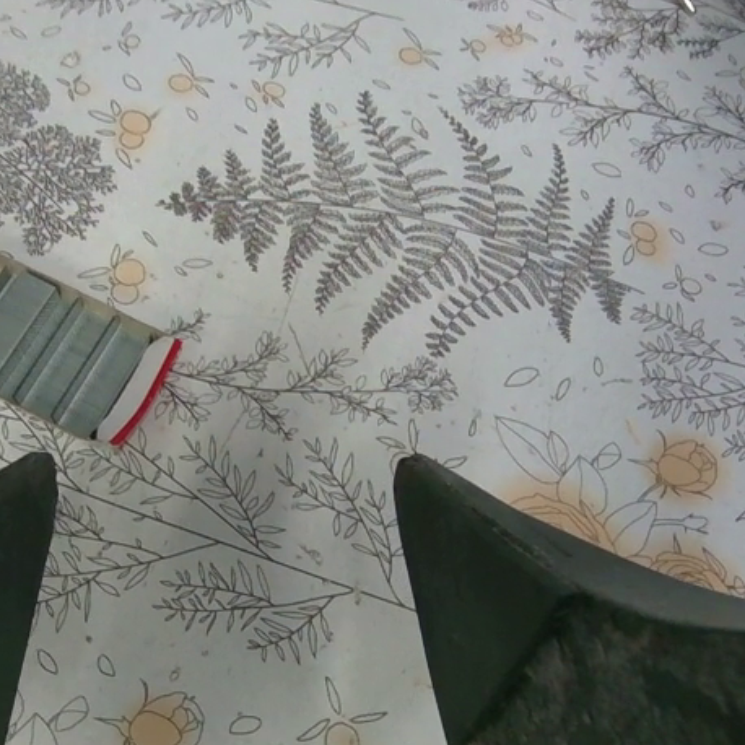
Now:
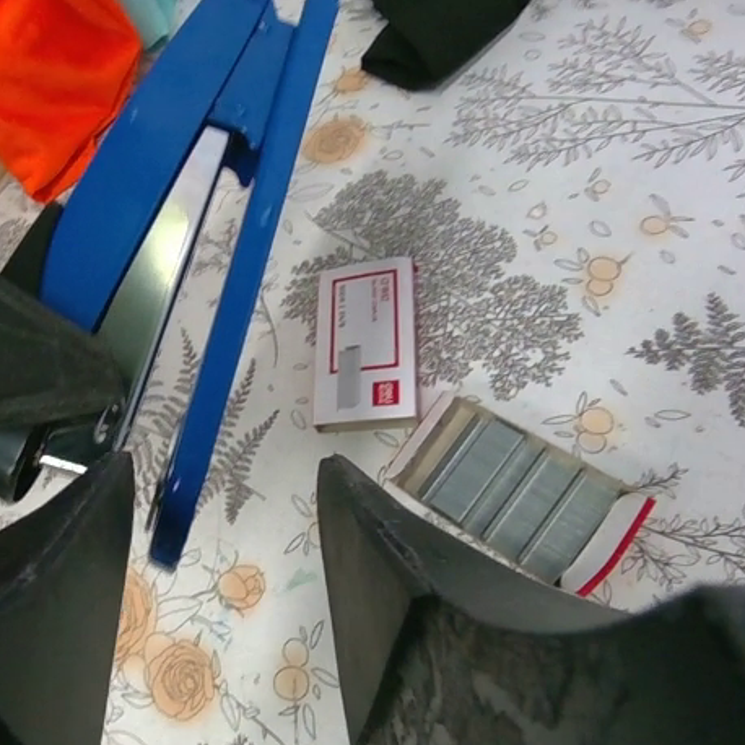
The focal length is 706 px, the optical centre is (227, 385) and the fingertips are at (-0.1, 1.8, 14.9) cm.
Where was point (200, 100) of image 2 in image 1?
out of view
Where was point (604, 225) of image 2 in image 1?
[135, 79]
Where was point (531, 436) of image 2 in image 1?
[65, 289]
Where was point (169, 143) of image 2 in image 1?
out of view
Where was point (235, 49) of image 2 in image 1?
out of view
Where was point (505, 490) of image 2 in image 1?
[37, 347]
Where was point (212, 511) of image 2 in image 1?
out of view
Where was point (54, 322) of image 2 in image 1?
out of view
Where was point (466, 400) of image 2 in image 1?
out of view
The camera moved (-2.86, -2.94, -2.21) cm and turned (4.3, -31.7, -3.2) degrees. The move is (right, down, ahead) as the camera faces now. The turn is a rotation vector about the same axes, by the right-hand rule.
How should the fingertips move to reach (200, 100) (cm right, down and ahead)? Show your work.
Match in image 1: out of view, so can't triangulate
Depth by eye ≈ 16.9 cm
Right of the camera = (x - centre x) × depth / focal length = (200 - 227) × 16.9 / 706 = -0.6 cm
Down from the camera = (y - centre y) × depth / focal length = (100 - 385) × 16.9 / 706 = -6.8 cm
From the fingertips = (right, down, depth) - fingertips = (-0.6, -6.8, 16.9) - (-0.1, 1.8, 14.9) = (-0.5, -8.6, 2.0) cm
If I closed now, would that point be between the fingertips? no
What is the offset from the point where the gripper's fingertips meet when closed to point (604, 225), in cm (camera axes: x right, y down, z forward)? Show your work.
Match in image 1: (135, 79)
Lens distortion: small
Corrected for the turn = (135, 79) rotated by (-4.3, 31.7, 3.2) degrees = (560, 123)
Shift in y = 123 - 225 = -102 px
Pixels from centre = 123 - 385 = -262 px
Depth = (focal length × move down - pixels from centre × move ahead) / shift = (706 × (-2.94) - (-262) × (-2.21)) / (-102) = (-2075.64 - 579.02) / (-102) = -2654.66 / (-102) = 26.0 cm
Right of the camera ≈ 14.0 cm
Down from the camera ≈ -6.0 cm
From the fingertips = (right, down, depth) - fingertips = (14.0, -6.0, 26.0) - (-0.1, 1.8, 14.9) = (14.1, -7.8, 11.1) cm
If I closed now, would that point be between the fingertips? no
